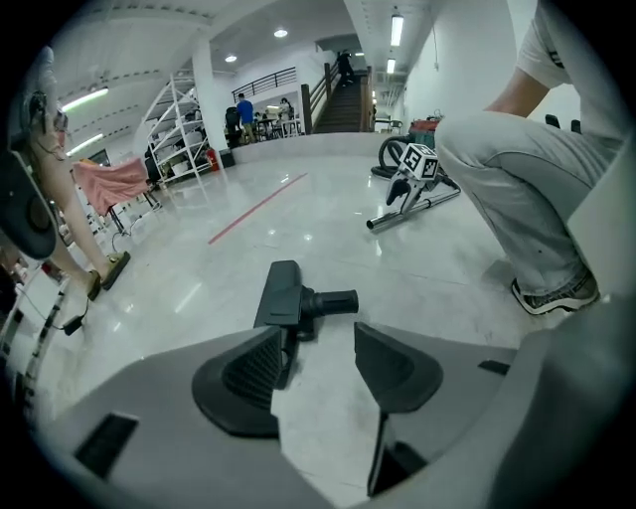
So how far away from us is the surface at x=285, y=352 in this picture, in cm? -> about 19.7 cm
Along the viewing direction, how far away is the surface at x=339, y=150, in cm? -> about 173.3 cm
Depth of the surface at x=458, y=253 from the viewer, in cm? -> about 35.3 cm
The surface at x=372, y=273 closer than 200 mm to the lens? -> no
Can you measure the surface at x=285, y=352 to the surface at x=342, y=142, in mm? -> about 2162 mm
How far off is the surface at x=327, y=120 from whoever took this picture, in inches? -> about 126.9 in
